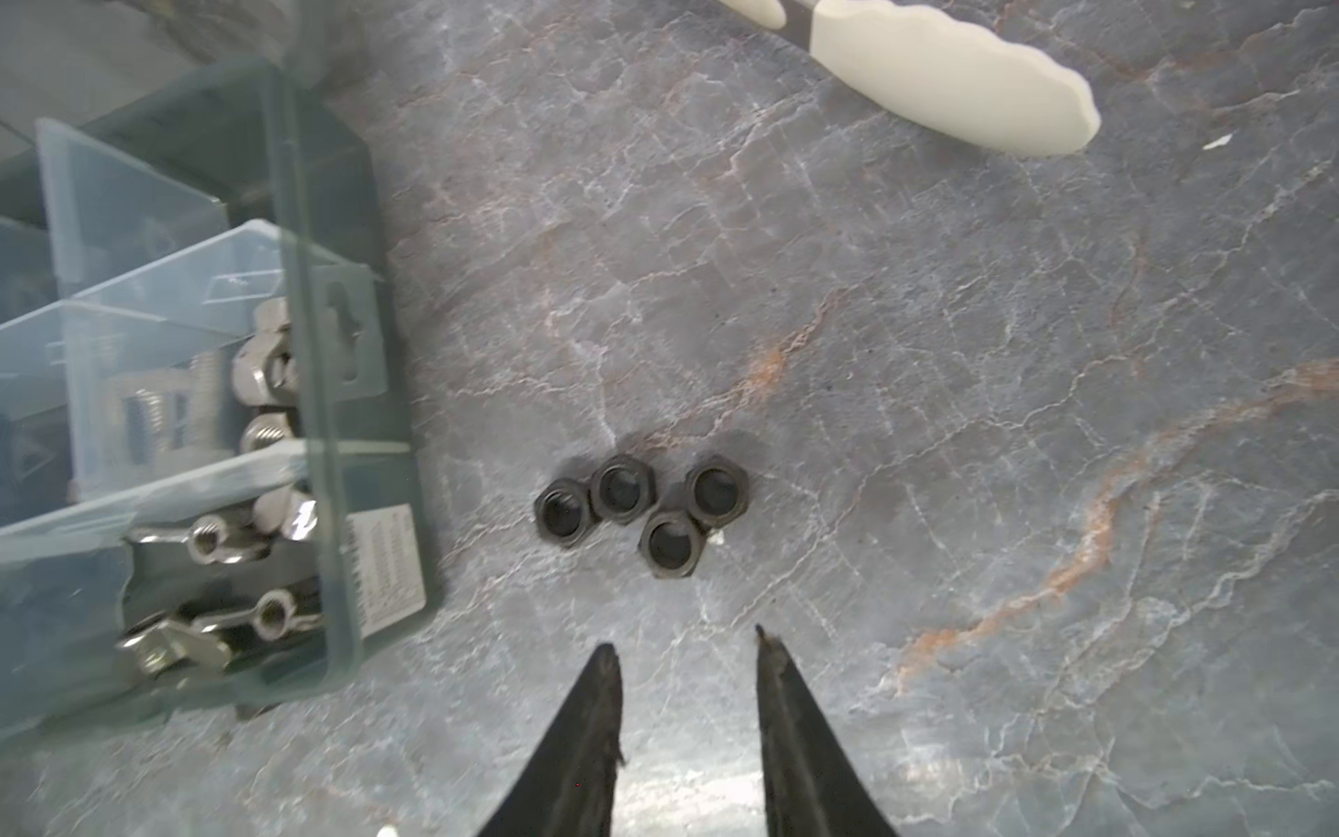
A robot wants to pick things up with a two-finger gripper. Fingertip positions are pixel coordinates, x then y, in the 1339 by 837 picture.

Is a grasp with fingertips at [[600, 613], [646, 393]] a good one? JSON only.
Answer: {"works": true}

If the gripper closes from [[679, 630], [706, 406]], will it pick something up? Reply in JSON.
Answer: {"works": true}

